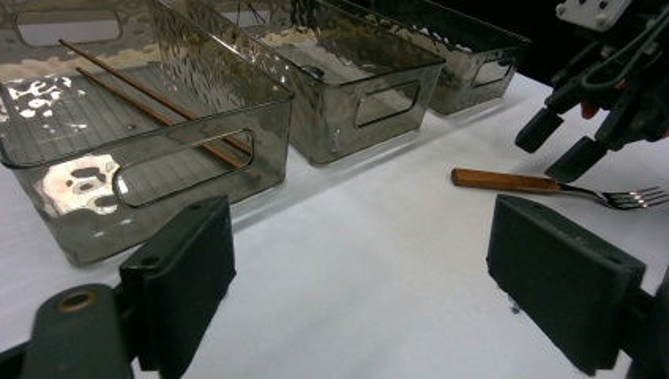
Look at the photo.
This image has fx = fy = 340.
I'd like to know the distance between the fork at (507, 180) and the spot at (314, 67). Give it in cm. Round it. Just the number.
Answer: 28
Depth order question: does the fork at (507, 180) come after the spot at (513, 258) going away from the camera?
Answer: yes
Is the spot at (502, 256) less than 20cm from the camera?
Answer: yes
What is the Euclidean distance between the spot at (513, 258) and the spot at (666, 220)? Give it in cm. Round it. Just the number.
Answer: 35
